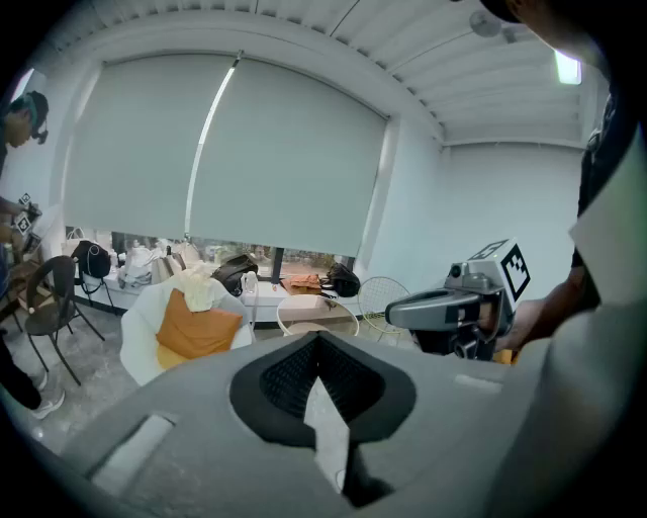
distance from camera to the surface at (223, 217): 45 in.
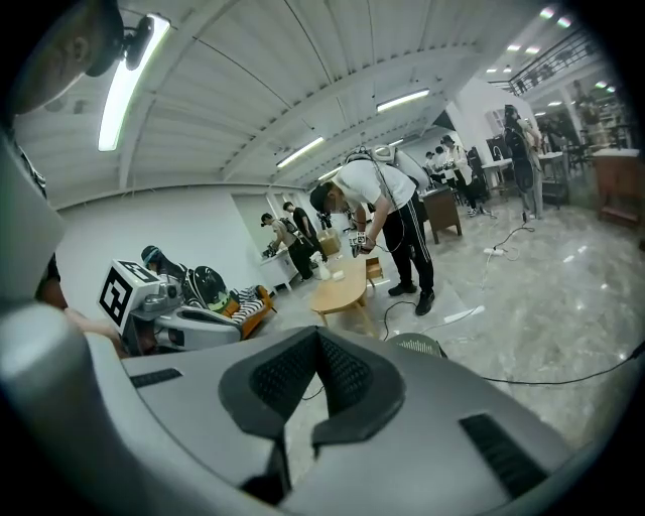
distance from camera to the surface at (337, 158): 187 in.
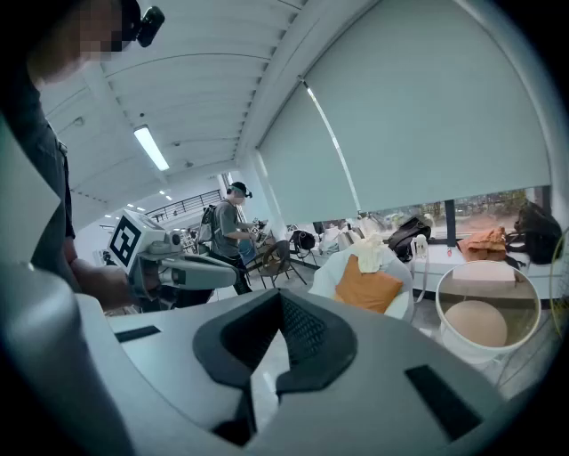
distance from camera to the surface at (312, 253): 79 in.
